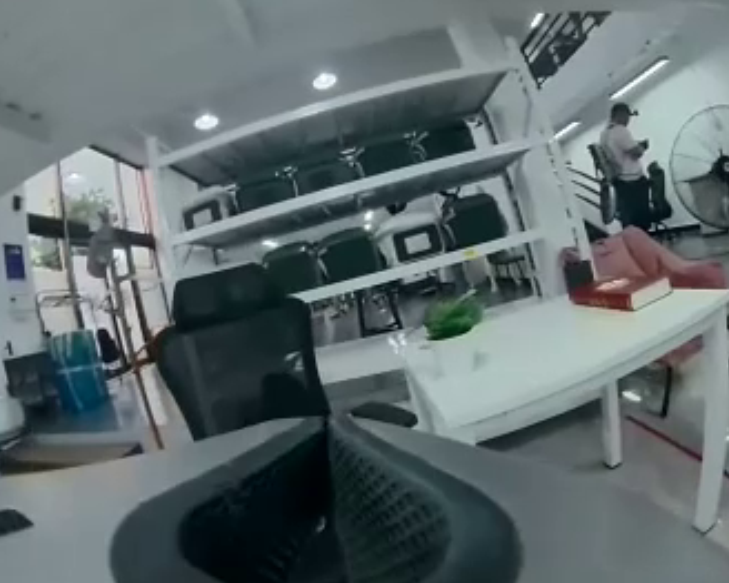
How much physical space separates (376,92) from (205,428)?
1570 mm

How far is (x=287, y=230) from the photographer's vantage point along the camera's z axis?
6.752 ft

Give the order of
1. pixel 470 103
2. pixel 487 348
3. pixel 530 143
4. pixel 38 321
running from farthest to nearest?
pixel 38 321
pixel 470 103
pixel 530 143
pixel 487 348

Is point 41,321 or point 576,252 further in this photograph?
point 41,321

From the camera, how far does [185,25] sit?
1.614m

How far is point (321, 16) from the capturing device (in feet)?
6.240

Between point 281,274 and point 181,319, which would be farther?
point 281,274

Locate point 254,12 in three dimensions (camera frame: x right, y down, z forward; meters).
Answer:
(-0.708, -1.884, 1.736)

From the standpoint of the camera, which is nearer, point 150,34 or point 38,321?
point 150,34

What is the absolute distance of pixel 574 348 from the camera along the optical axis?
751mm

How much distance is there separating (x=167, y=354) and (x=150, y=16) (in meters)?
2.096

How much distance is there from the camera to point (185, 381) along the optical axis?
934 millimetres

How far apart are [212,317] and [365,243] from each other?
85.2 centimetres

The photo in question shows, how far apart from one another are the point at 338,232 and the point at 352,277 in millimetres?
233

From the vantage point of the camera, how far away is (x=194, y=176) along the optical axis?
5.856ft

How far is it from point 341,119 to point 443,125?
1.771ft

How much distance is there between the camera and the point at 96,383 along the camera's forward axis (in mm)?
3271

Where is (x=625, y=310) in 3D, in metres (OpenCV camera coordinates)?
(0.737, 0.069, 0.846)

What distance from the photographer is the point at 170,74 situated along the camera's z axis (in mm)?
1916

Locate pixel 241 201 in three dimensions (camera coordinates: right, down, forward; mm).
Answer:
(-628, -455, 1596)

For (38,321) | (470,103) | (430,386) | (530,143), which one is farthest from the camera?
(38,321)

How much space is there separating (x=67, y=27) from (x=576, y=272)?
9.687 feet

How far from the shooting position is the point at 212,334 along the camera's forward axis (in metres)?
1.010
